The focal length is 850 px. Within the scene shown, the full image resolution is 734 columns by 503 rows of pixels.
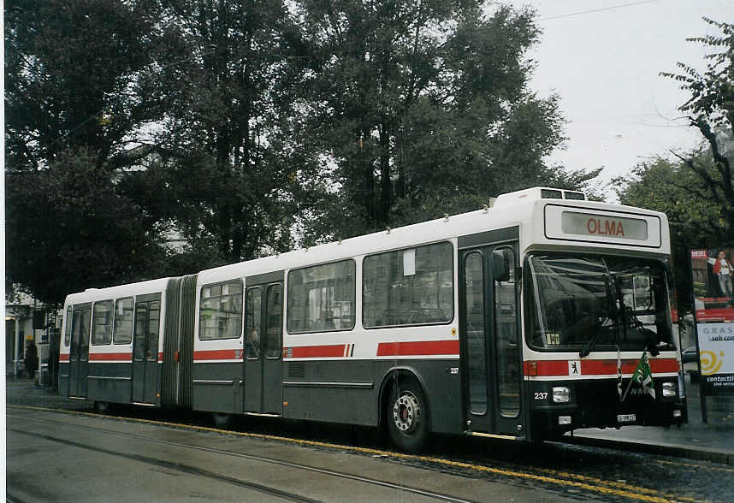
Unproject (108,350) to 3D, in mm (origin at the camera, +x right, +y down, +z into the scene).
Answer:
(-6244, 2384, 20547)

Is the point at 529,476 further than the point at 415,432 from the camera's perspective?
No

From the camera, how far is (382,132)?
28719 mm

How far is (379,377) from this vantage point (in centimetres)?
1210

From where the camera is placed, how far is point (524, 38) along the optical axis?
2838 centimetres

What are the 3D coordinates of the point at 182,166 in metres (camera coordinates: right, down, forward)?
(-6.43, -2.97, 29.70)

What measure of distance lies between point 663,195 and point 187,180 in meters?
18.8

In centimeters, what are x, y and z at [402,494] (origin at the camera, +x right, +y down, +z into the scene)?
(34, 234, 823)

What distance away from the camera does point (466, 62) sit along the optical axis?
27.8 metres

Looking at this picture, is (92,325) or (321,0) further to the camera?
(321,0)

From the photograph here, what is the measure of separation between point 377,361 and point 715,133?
9.34 m

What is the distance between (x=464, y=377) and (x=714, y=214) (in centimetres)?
1321

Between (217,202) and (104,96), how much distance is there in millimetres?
5766

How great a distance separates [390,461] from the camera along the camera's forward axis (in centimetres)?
1065

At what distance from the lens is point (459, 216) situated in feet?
35.9

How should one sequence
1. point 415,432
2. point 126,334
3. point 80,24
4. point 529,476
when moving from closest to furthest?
point 529,476 < point 415,432 < point 126,334 < point 80,24

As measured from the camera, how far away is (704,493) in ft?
26.6

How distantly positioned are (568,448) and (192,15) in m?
25.1

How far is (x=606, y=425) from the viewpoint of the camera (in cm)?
966

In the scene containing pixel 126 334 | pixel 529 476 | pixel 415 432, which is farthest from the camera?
pixel 126 334

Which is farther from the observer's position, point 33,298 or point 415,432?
point 33,298

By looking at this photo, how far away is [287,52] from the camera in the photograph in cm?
3048

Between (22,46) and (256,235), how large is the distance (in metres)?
11.8
